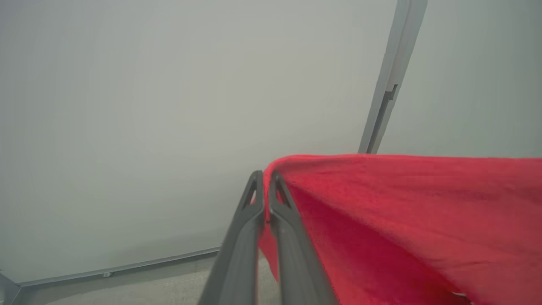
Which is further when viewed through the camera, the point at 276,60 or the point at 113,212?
the point at 113,212

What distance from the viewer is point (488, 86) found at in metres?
0.506

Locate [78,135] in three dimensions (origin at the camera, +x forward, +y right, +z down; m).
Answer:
(0.322, -0.308, -0.042)

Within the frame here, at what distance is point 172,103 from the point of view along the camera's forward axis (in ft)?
1.104

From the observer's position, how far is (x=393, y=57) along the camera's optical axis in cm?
40.5

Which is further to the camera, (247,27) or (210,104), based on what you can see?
(210,104)

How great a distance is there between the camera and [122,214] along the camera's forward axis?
43.0 cm

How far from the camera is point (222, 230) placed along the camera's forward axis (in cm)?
54.1

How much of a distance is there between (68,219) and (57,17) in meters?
0.366

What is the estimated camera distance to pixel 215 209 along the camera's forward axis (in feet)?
1.619

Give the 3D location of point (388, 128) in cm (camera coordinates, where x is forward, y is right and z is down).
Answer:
(50.9, 29.1, -8.0)

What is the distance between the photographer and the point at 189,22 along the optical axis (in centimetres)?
28.4

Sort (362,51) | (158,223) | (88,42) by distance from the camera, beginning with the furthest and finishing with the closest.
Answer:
(158,223)
(362,51)
(88,42)

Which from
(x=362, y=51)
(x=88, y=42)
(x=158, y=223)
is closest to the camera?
(x=88, y=42)

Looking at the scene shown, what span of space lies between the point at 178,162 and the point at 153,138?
0.210ft

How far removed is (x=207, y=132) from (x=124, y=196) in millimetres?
216

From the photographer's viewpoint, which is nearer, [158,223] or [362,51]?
[362,51]

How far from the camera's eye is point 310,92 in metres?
0.392

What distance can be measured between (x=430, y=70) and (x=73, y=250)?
0.890 meters

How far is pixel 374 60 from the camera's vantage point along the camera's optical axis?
39.6 centimetres

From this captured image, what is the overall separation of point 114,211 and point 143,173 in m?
0.117

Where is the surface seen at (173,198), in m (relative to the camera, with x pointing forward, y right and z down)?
(0.442, -0.208, 0.078)

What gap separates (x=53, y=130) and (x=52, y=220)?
0.692 ft
